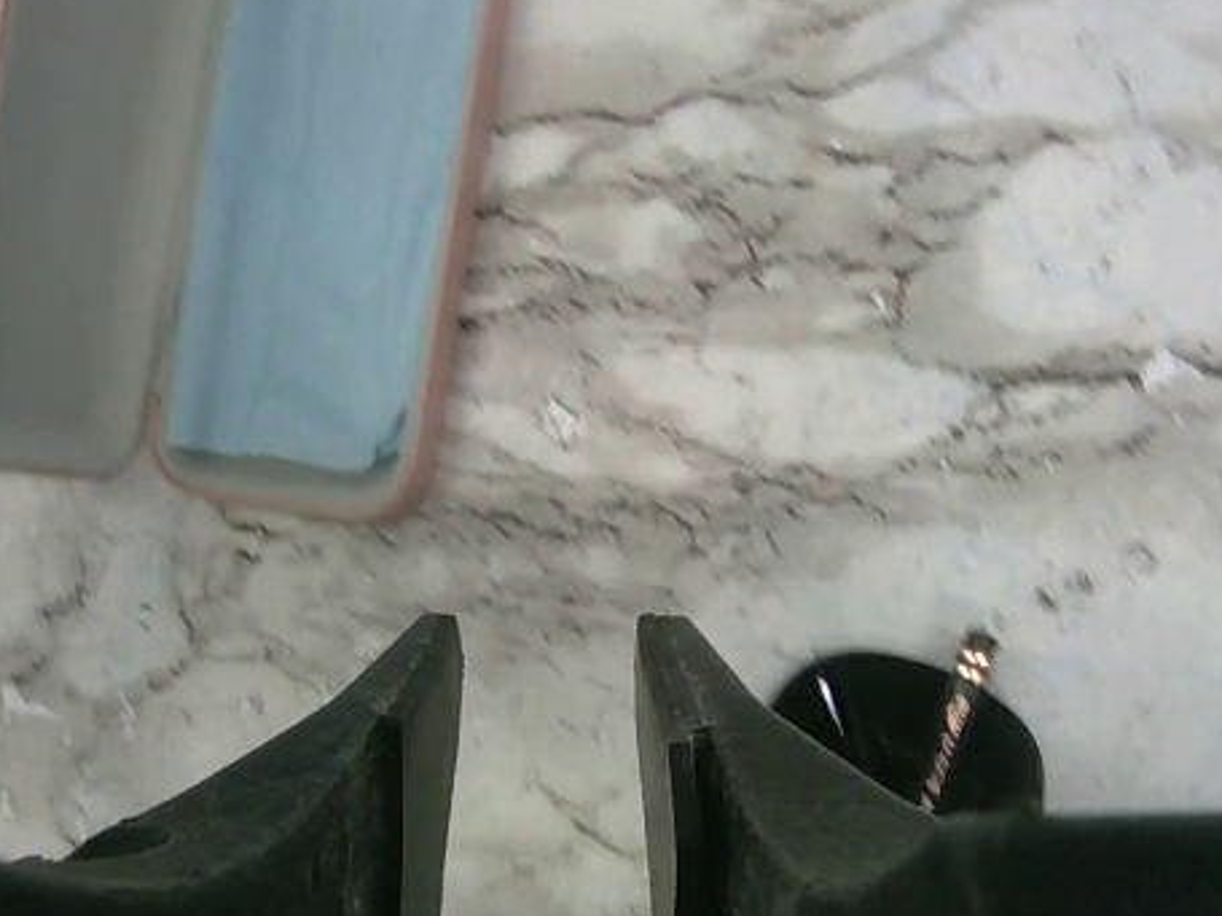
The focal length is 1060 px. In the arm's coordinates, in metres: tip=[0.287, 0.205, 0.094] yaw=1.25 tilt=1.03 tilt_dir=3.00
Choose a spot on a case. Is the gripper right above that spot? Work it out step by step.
Case: pixel (181, 237)
Spot straight below the gripper: (662, 632)
Error right in the image ≈ -0.106 m
Error up in the image ≈ 0.092 m
Image right, in the arm's axes = (cos(yaw), sin(yaw)) = (cos(1.25), sin(1.25)) = (0.315, 0.949)
Image up, in the arm's axes = (-sin(yaw), cos(yaw)) = (-0.949, 0.315)
Move = error right * image right + error up * image up = -0.106 * (0.315, 0.949) + 0.092 * (-0.949, 0.315) = (-0.121, -0.072) m
Target = tip + move = (0.287, 0.205) + (-0.121, -0.072) = (0.166, 0.133) m
Distance to move = sqrt((-0.121)^2 + (-0.072)^2) = 0.141 m
Lined up (within 0.02 m)? 0.141 >= 0.02, so no
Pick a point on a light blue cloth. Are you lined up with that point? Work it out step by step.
Light blue cloth: pixel (331, 149)
Spot straight below the gripper: (662, 632)
Error right in the image ≈ -0.078 m
Error up in the image ≈ 0.116 m
Image right, in the arm's axes = (cos(yaw), sin(yaw)) = (cos(1.25), sin(1.25)) = (0.315, 0.949)
Image up, in the arm's axes = (-sin(yaw), cos(yaw)) = (-0.949, 0.315)
Move = error right * image right + error up * image up = -0.078 * (0.315, 0.949) + 0.116 * (-0.949, 0.315) = (-0.135, -0.037) m
Target = tip + move = (0.287, 0.205) + (-0.135, -0.037) = (0.152, 0.168) m
Distance to move = sqrt((-0.135)^2 + (-0.037)^2) = 0.140 m
Lined up (within 0.02 m)? 0.140 >= 0.02, so no
